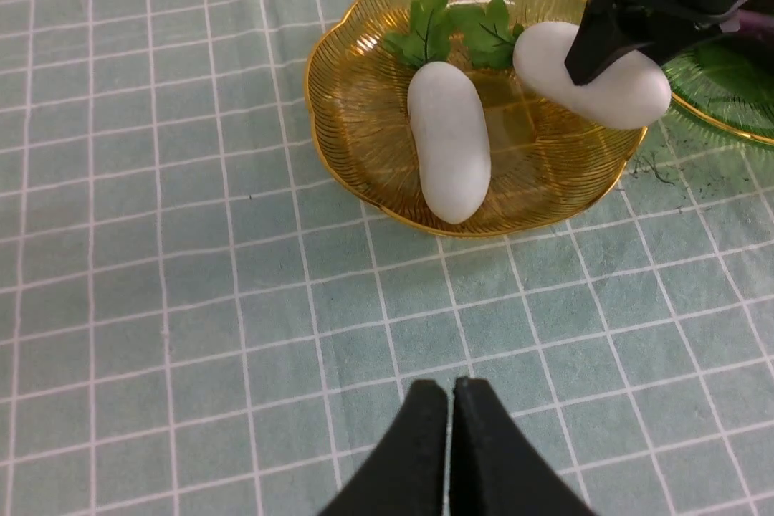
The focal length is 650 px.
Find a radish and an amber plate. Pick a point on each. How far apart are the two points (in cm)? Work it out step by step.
Radish: pixel (442, 97), depth ≈ 44.5 cm
Amber plate: pixel (560, 156), depth ≈ 49.1 cm
Offset across the image ≈ 9.5 cm
Depth offset = 49.1 - 44.5 = 4.6 cm
Total distance = √(offset across the image² + depth offset²) = √(9.5² + 4.6²) = 10.6 cm
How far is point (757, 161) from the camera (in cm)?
48.6
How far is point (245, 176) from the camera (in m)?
0.483
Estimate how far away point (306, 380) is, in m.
0.417
